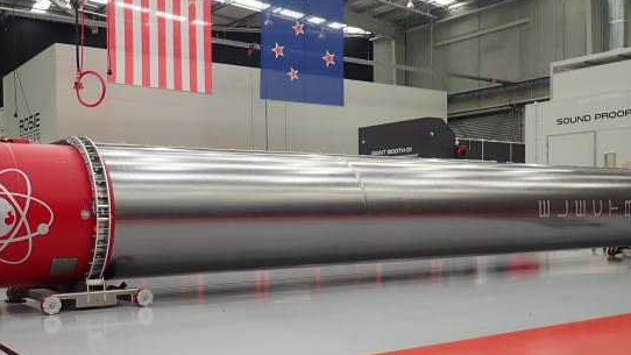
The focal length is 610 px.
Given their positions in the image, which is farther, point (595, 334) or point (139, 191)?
point (139, 191)

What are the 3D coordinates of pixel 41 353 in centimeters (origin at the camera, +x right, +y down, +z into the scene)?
(-94, 60, 207)

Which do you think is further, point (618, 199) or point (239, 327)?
point (618, 199)

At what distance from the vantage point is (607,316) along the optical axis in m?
2.81

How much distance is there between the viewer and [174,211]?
3.08 metres

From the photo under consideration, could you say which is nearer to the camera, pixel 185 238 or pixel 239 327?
pixel 239 327

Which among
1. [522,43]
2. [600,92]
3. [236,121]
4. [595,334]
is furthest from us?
[522,43]

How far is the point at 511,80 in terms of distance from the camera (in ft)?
46.7

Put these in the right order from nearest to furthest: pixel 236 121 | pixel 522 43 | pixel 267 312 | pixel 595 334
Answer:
pixel 595 334 < pixel 267 312 < pixel 236 121 < pixel 522 43

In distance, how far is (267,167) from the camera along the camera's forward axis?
3525 millimetres

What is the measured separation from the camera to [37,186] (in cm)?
279

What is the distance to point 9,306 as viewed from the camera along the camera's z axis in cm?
302

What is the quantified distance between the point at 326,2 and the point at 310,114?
3.63 metres

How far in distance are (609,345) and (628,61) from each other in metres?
5.94

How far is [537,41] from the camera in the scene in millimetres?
13711

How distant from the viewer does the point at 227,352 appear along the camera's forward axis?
2.11 m

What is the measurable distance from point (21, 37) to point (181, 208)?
1183cm

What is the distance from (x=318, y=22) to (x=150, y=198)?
4.61 m

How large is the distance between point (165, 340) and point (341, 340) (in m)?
0.65

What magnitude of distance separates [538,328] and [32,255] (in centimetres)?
221

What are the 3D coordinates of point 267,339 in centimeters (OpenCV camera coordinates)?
(-18, 60, 231)

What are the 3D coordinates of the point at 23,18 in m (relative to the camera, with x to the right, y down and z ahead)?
(-6.42, -3.51, 12.97)

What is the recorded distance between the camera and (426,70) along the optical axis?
1389 centimetres
